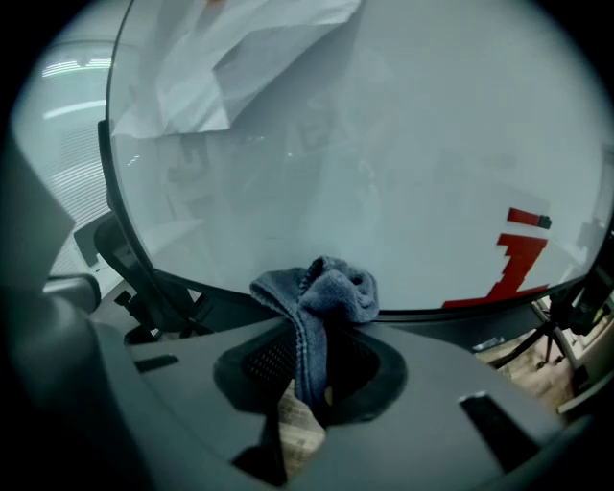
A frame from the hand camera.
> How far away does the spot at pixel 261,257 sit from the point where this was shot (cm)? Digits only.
12.4
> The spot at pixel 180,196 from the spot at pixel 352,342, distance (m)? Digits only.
0.190
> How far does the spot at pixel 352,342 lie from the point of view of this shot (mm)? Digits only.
73
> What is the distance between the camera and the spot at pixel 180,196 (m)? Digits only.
0.111
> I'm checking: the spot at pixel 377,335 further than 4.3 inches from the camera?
nope
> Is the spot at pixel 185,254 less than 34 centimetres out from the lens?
yep
